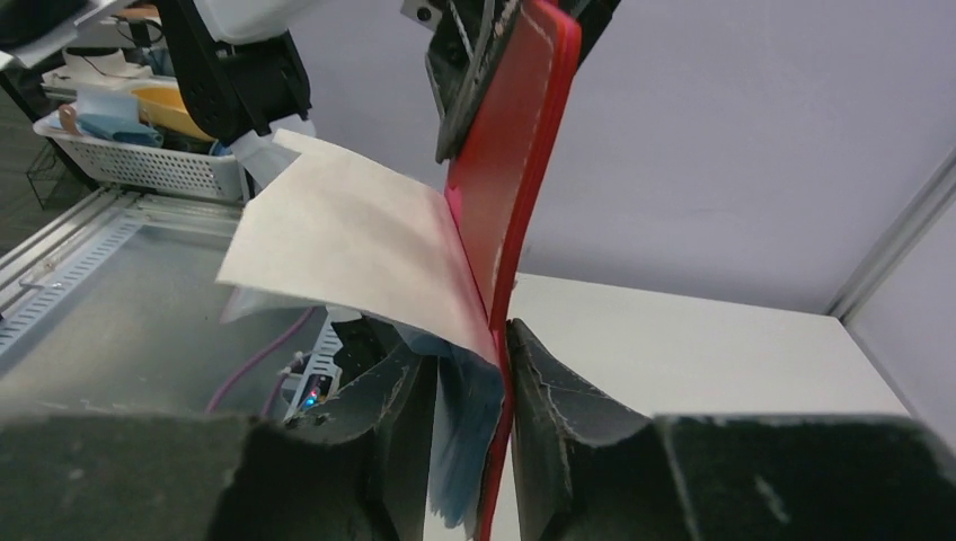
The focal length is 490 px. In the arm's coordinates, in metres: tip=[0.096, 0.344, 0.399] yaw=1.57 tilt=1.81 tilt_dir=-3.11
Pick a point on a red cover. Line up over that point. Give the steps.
Red cover: pixel (512, 135)
Spot straight below the gripper: (470, 326)
Error right in the picture ~ 0.001 m
Error up in the picture ~ -0.001 m
Picture right, in the arm's axes = (cos(yaw), sin(yaw)) = (cos(1.57), sin(1.57)) = (0.001, 1.000)
Picture up, in the arm's axes = (-sin(yaw), cos(yaw)) = (-1.000, 0.001)
Move = error right * picture right + error up * picture up = 0.001 * (0.001, 1.000) + (-0.001) * (-1.000, 0.001) = (0.001, 0.001) m
Goal = tip + move = (0.096, 0.344) + (0.001, 0.001) = (0.097, 0.345) m
Length of the move = sqrt(0.001**2 + 0.001**2) = 0.001 m
Lined up before moving (within 0.02 m)? 0.001 < 0.02, so yes
